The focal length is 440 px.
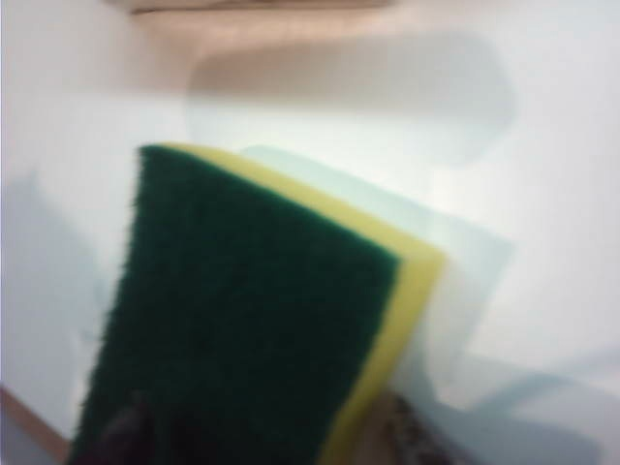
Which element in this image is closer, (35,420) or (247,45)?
(247,45)

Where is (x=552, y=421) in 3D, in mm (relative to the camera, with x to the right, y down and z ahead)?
(46, 37, 86)

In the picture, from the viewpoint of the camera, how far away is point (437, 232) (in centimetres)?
9.6

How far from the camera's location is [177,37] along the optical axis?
138 millimetres

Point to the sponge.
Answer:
(253, 321)

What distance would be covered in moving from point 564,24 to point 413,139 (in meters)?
0.034

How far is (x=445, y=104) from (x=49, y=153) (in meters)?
0.163

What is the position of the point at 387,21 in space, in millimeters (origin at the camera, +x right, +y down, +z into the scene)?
(16, -47, 100)

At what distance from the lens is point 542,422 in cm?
8.7

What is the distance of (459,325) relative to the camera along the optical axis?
94mm

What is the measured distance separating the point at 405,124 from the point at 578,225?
40 mm

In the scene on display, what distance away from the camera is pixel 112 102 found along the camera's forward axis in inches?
6.19

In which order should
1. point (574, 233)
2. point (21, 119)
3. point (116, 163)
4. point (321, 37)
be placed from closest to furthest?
point (574, 233) → point (321, 37) → point (116, 163) → point (21, 119)

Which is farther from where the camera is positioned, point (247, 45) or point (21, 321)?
point (21, 321)

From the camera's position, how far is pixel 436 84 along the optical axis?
9.4 cm

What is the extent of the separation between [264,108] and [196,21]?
0.128ft

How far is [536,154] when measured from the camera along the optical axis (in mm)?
85

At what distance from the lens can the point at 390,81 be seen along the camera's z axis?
0.100m
